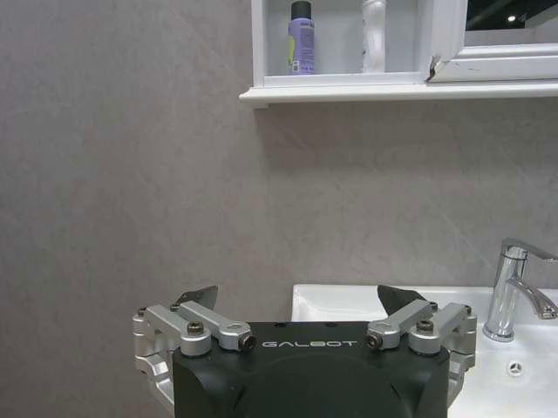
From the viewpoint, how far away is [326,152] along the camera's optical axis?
0.677 meters

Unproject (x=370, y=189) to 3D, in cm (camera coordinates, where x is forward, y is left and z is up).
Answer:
(68.5, -17.8, 4.8)

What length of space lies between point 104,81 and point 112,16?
0.399ft

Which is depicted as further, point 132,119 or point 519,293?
point 132,119

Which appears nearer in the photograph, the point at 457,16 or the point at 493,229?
the point at 457,16

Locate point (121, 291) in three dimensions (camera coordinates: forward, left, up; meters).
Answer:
(0.788, 0.366, -0.180)

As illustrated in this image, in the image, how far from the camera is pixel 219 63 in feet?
2.164

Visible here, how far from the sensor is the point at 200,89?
673 millimetres

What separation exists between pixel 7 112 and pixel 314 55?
65.3cm

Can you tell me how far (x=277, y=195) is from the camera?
70.5 centimetres

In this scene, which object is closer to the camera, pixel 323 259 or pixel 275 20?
pixel 275 20

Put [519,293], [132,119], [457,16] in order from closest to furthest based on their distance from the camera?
[457,16], [519,293], [132,119]

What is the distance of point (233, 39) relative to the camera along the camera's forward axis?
0.648m

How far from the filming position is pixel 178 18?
649mm

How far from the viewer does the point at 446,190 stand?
67.1 cm

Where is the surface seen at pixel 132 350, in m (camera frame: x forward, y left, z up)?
(0.823, 0.358, -0.331)

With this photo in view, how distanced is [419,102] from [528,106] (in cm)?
19.6

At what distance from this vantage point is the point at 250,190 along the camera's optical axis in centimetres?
70.7

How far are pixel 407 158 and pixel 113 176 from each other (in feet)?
1.988

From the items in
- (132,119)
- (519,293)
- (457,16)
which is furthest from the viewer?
(132,119)

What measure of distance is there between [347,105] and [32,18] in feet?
2.113

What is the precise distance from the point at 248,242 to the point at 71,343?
1.719ft

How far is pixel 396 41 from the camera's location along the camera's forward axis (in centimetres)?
62.2
